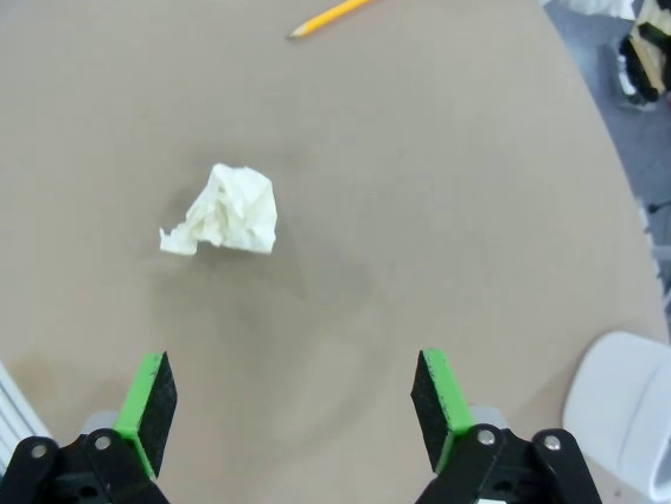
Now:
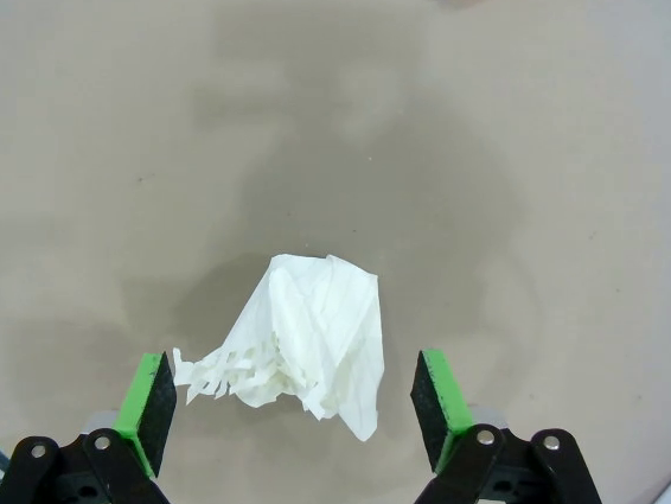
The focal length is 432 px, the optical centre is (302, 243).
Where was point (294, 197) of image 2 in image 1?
[223, 143]
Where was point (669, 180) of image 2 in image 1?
[456, 116]
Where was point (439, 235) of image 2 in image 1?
[304, 157]
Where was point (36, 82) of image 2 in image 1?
[78, 92]
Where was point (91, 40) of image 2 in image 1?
[113, 70]
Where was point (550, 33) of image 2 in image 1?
[354, 47]
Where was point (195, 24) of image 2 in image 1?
[169, 61]
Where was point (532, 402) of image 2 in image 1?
[397, 271]
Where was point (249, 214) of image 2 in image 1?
[199, 154]
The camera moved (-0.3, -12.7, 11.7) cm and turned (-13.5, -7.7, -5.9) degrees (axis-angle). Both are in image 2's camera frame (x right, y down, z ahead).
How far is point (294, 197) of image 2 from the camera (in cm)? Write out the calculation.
In image 1: (223, 143)
Lens distortion: small
Corrected for the turn = (223, 143) rotated by (13.5, 7.7, 5.9) degrees = (295, 24)
Parallax in y = 24 − 197 = -173 px
Pixels from centre = 24 − 243 = -219 px
Depth = (focal length × move down − pixels from centre × move ahead) ÷ parallax = (432 × (-12.7) − (-219) × 11.7) ÷ (-173) = (-5486.4 − (-2562.3)) ÷ (-173) = -2924.1 ÷ (-173) = 16.9 cm
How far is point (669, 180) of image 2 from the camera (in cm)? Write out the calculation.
In image 1: (456, 116)
Lens distortion: too large to triangulate
Estimated depth ≈ 15.6 cm
